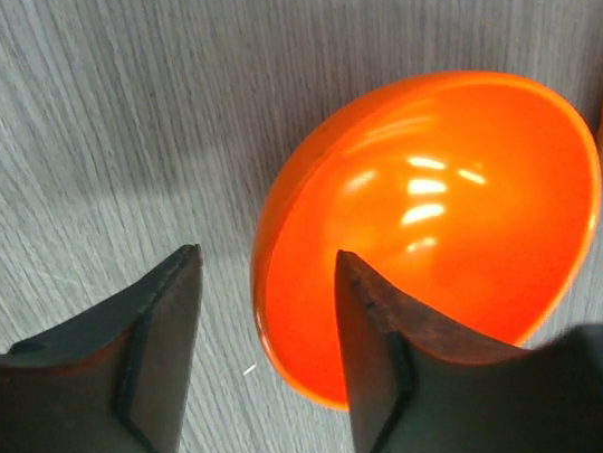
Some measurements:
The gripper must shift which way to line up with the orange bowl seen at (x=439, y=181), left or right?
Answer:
right
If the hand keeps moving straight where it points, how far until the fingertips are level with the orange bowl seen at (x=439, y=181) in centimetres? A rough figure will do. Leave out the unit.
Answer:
3
